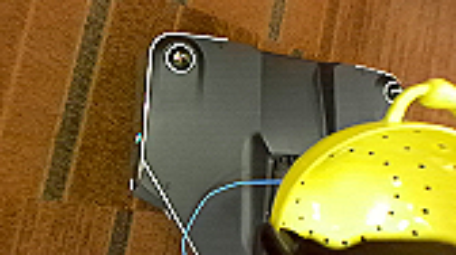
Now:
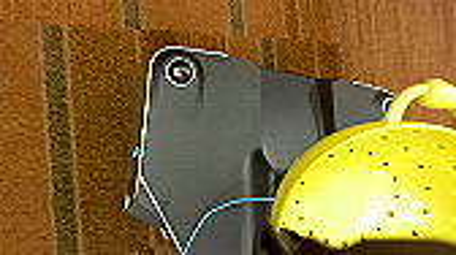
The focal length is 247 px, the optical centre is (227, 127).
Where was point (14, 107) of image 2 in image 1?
[50, 41]
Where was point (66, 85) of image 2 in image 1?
[102, 35]
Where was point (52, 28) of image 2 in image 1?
out of view
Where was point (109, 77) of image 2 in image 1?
[143, 40]
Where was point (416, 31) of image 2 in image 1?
hidden
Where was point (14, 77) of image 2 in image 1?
[59, 14]
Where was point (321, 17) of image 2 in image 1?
[355, 46]
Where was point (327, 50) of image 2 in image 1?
hidden
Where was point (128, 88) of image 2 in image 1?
hidden
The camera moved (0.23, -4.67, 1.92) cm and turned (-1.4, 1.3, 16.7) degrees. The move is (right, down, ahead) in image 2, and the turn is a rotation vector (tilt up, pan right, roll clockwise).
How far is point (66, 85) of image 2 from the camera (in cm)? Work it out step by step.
Match in image 1: (102, 35)
Lens distortion: small
Corrected for the turn = (102, 35) rotated by (1.4, -1.3, -16.7) degrees = (71, 69)
Shift in y = 69 − 85 = -16 px
Pixels from centre = 69 − 127 = -58 px
Depth = (focal length × move down − pixels from centre × move ahead) ÷ shift = (247 × (-4.67) − (-58) × 1.92) ÷ (-16) = (-1153.49 − (-111.36)) ÷ (-16) = -1042.13 ÷ (-16) = 65.1 cm
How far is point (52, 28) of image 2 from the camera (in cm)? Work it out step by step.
Match in image 1: out of view, so can't triangulate
Estimated depth ≈ 64.2 cm
